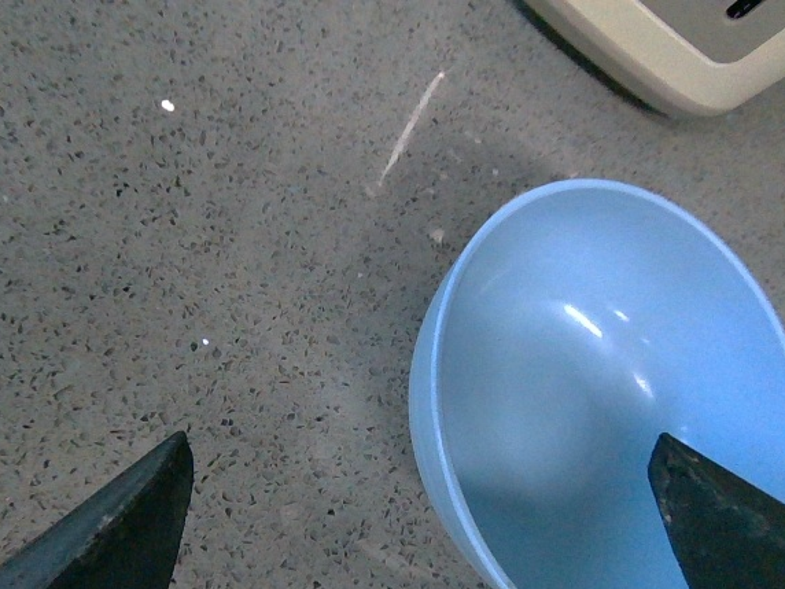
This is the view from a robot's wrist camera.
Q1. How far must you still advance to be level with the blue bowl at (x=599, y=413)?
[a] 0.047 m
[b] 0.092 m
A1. b

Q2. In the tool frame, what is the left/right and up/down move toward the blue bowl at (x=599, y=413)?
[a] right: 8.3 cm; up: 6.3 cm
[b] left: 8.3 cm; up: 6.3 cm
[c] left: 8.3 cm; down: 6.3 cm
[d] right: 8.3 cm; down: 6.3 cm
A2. d

